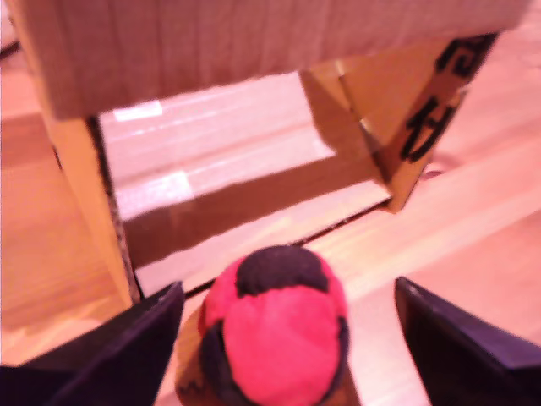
which of point (213, 205) and point (216, 376) does the camera see from farther away point (213, 205)
Which is farther out, the footbag at (275, 334) or the spot at (221, 161)? spot at (221, 161)
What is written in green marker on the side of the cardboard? The marker writing is black, not green.
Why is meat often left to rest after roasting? Resting lets the juices settle so that less runs out when the meat is cut.
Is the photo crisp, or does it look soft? It looks soft and slightly blurry, with a pinkish tint.
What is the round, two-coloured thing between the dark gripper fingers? A small ball, like a footbag
